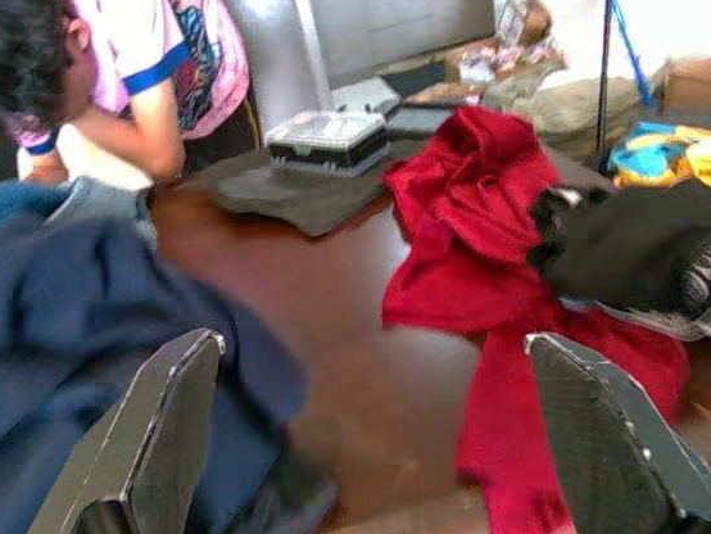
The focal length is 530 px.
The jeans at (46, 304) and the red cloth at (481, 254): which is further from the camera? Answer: The red cloth.
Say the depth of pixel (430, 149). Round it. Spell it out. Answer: Twenty-four inches.
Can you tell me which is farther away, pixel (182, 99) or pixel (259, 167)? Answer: Pixel (182, 99).
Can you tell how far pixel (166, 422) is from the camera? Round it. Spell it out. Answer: Three inches.
